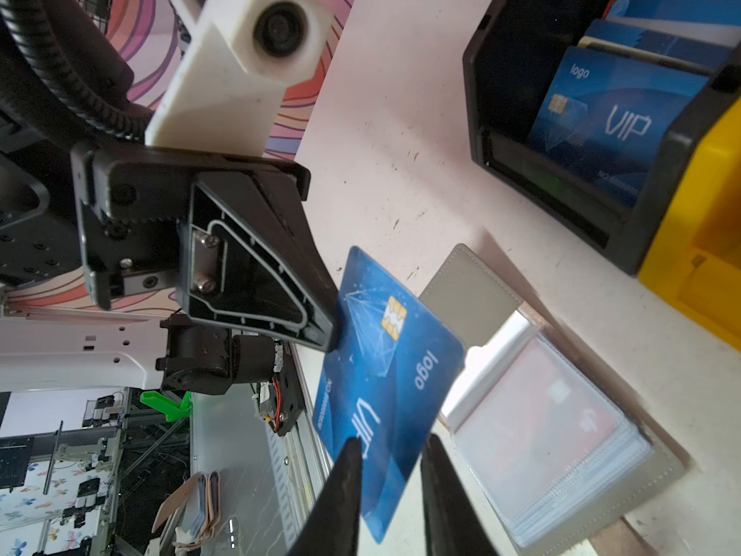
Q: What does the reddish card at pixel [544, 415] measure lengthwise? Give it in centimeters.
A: 9.2 centimetres.
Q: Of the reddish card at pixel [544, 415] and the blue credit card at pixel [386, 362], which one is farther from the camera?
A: The reddish card.
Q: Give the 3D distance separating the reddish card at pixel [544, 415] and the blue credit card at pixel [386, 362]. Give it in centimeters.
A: 12.7 centimetres.
